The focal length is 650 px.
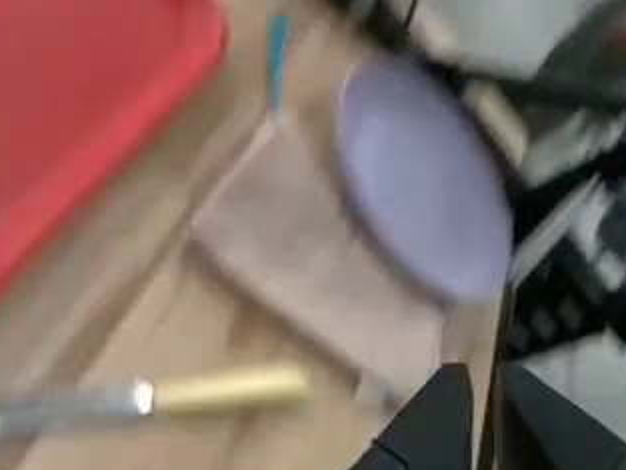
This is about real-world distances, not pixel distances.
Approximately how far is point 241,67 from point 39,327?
0.276 m

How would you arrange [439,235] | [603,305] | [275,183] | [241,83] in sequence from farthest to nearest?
[603,305], [439,235], [241,83], [275,183]

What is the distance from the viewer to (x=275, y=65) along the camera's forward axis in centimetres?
57.1

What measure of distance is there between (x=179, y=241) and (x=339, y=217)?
0.142m

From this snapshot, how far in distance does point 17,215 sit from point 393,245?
284 mm

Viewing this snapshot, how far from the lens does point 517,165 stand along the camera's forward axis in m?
0.814

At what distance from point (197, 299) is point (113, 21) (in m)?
0.195

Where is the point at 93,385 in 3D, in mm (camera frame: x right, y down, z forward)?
(-111, 78, 353)

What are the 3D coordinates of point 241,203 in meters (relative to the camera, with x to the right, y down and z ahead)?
(-0.044, -0.020, 0.440)

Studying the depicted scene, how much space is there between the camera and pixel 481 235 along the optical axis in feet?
2.198

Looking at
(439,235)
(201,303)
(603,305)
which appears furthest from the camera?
(603,305)

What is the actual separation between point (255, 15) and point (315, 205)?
194 millimetres

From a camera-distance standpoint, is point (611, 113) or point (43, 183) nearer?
point (43, 183)

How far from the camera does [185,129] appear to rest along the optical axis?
0.473 meters

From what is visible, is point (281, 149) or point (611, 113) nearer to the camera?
point (281, 149)

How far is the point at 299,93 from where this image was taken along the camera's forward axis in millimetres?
583

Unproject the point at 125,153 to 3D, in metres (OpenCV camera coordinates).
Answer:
(-0.106, -0.046, 0.405)

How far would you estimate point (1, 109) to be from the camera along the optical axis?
1.263 ft

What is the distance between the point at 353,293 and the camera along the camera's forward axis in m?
0.518

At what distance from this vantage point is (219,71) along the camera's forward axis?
1.709 ft

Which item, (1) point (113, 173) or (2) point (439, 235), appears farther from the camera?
(2) point (439, 235)

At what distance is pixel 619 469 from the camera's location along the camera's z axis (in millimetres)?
62

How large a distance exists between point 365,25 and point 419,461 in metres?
0.689
